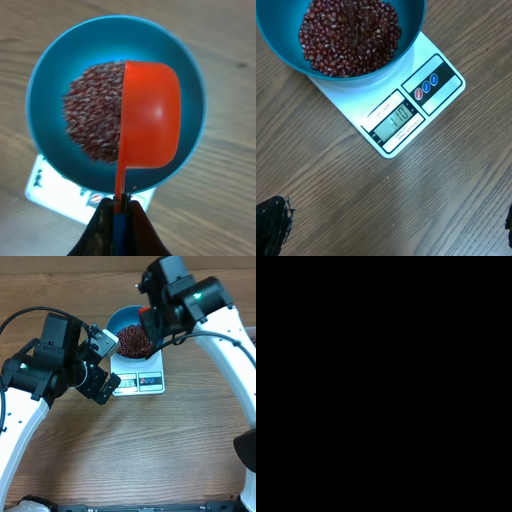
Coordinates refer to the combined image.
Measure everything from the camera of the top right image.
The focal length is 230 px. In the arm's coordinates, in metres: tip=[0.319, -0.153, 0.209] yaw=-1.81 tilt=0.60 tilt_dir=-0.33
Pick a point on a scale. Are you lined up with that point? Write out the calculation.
Scale: pixel (379, 96)
Going straight down, the gripper lands at: (391, 176)
Offset right in the image ≈ -0.017 m
Offset up in the image ≈ 0.102 m
Image right, in the arm's axes = (cos(yaw), sin(yaw)) = (cos(-1.81), sin(-1.81)) = (-0.237, -0.972)
Image up, in the arm's axes = (-sin(yaw), cos(yaw)) = (0.972, -0.237)
Move = offset right * image right + offset up * image up = -0.017 * (-0.237, -0.972) + 0.102 * (0.972, -0.237) = (0.103, -0.008) m
Goal = tip + move = (0.319, -0.153) + (0.103, -0.008) = (0.422, -0.161) m
Distance to move = sqrt(0.103^2 + (-0.008)^2) = 0.103 m
Lined up (within 0.02 m)? 0.103 >= 0.02, so no
